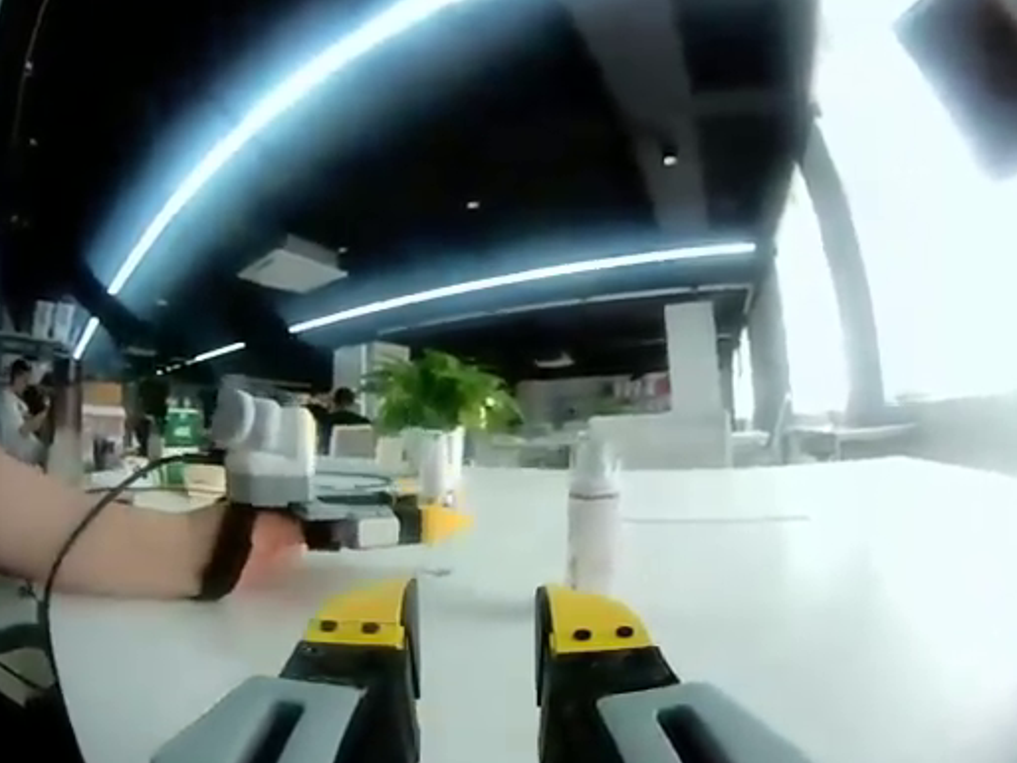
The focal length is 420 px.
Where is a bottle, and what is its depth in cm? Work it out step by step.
Pixel: (595, 470)
Edges: (569, 514), (619, 514)
Apparent size = 619 − 569 = 50 px
True size ≈ 3.2 cm
Distance = focal length × true size ÷ apparent size = 420 × 3.2 ÷ 50 = 26.9 cm
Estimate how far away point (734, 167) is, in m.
2.464
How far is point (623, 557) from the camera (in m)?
0.362
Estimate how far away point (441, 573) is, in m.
0.335
